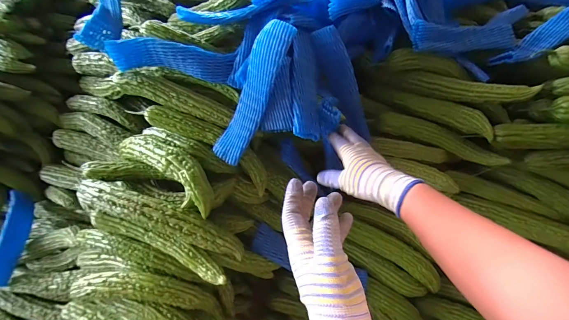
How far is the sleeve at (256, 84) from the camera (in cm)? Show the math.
Endpoints: (290, 24), (234, 165)
Real size ≈ 24.6 cm
Size in pixels = √((290 - 234)² + (165 - 24)²) = 152 px
Focal length ≈ 270 px
Distance = focal length × real size / size in pixels = 270 × 24.6 / 152 = 43.7 cm
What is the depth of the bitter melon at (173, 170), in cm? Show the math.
Endpoints: (123, 139), (212, 206)
Real size ≈ 19.4 cm
Size in pixels = √((212 - 123)² + (206 - 139)²) = 111 px
Distance = focal length × real size / size in pixels = 270 × 19.4 / 111 = 47.2 cm
